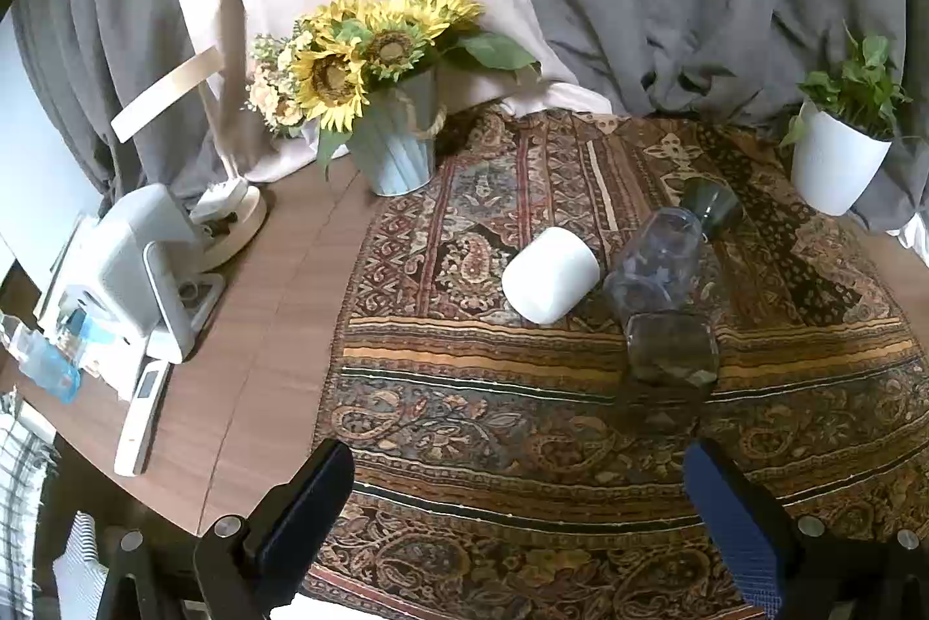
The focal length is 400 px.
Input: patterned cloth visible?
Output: Yes.
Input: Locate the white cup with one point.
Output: <551, 274>
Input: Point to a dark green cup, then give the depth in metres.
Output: <714, 202>, 0.38 m
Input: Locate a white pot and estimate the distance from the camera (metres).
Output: <835, 158>, 0.37 m
